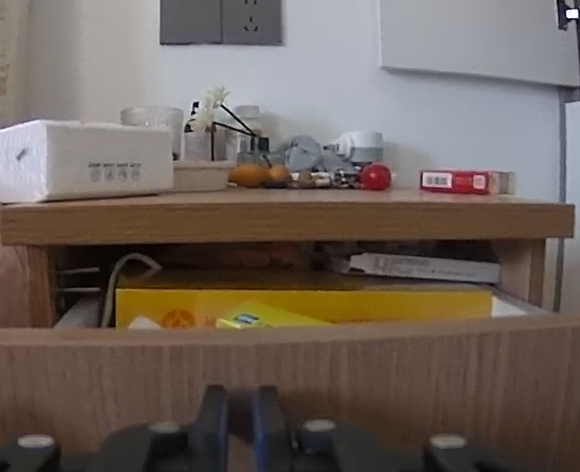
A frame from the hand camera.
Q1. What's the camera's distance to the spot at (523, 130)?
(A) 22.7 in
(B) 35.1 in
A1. B

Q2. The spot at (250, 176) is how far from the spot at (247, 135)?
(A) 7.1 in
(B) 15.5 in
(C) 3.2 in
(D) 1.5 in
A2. C

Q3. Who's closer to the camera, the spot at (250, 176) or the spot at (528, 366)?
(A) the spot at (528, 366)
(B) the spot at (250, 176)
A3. A

